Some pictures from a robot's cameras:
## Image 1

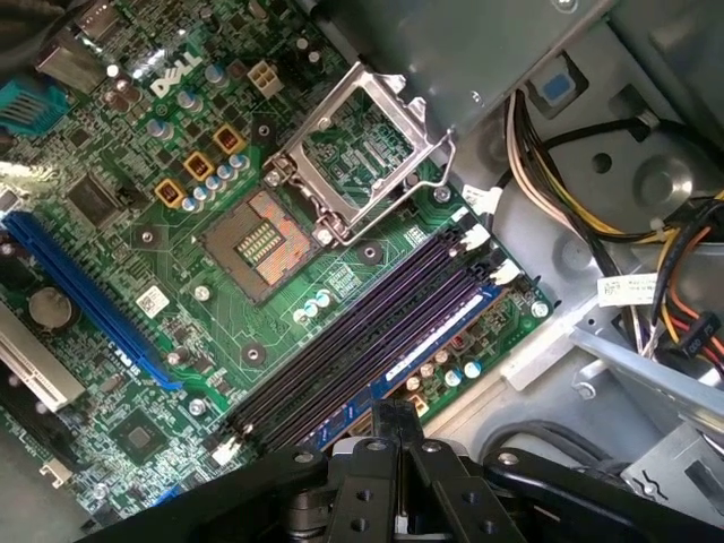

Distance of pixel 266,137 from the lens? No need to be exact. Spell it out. twenty-one centimetres
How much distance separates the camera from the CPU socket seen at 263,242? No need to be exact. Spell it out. twenty-one centimetres
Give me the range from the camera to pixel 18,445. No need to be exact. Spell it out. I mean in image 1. twenty-two centimetres
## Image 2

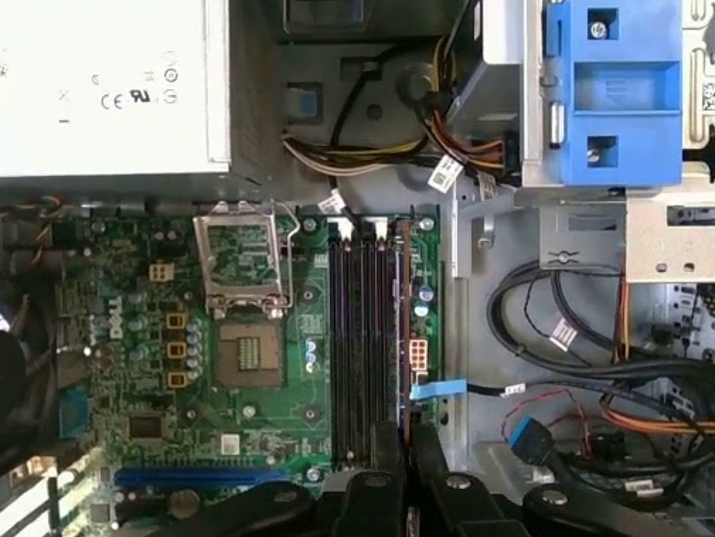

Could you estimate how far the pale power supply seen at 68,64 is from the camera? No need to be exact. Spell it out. twenty centimetres
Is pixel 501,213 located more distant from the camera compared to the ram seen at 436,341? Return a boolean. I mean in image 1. true
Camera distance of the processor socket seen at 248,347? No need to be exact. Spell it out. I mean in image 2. thirty-five centimetres
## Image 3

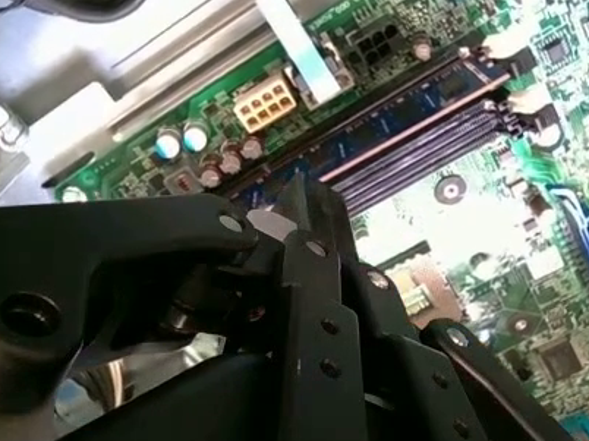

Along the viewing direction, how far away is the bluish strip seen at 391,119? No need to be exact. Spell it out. eighteen centimetres
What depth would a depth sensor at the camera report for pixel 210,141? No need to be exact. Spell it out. twenty centimetres
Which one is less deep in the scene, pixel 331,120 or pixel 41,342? pixel 41,342
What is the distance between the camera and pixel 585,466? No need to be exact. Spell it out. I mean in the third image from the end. twenty-two centimetres
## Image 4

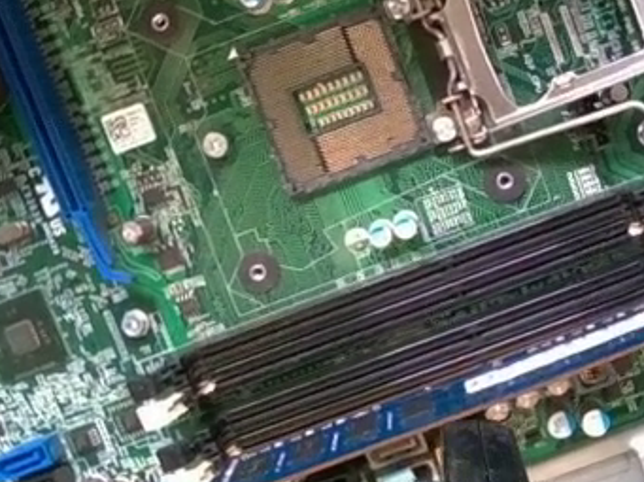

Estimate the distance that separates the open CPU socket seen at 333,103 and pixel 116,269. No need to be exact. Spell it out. eight centimetres
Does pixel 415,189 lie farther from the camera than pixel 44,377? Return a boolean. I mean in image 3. true
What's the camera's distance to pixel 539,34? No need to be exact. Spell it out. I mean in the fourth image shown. twenty centimetres
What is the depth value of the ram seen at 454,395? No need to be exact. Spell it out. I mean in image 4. nineteen centimetres
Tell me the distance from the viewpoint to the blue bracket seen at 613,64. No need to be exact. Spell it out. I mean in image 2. nineteen centimetres
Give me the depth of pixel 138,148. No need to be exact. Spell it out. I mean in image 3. twenty-one centimetres
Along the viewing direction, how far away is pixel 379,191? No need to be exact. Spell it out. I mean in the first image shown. twenty centimetres
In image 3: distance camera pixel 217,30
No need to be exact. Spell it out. twenty centimetres
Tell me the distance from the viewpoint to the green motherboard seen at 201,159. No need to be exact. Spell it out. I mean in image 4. twenty-two centimetres
